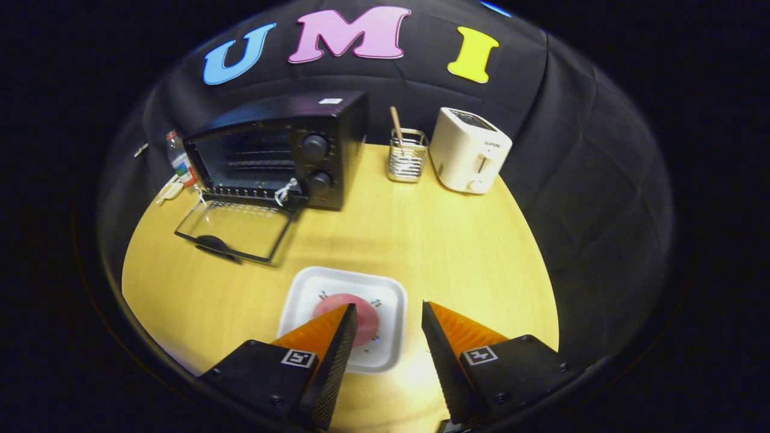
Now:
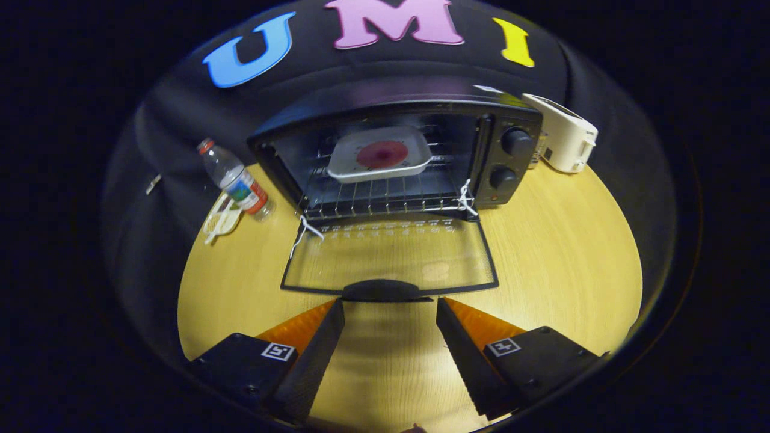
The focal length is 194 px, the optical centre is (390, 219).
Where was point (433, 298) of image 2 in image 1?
[235, 257]
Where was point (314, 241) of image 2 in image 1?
[208, 210]
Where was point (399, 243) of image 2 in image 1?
[235, 218]
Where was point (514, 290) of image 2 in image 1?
[285, 275]
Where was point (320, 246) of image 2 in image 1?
[205, 213]
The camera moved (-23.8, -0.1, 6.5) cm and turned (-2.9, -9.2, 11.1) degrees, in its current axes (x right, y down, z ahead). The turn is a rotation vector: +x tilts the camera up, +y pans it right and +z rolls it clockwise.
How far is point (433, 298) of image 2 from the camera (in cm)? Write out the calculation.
Same point in image 1: (235, 257)
Lens distortion: too large to triangulate
Depth by eye ≈ 19.7 cm
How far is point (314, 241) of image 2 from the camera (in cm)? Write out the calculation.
Same point in image 1: (208, 210)
Lens distortion: too large to triangulate
Depth by eye ≈ 25.5 cm
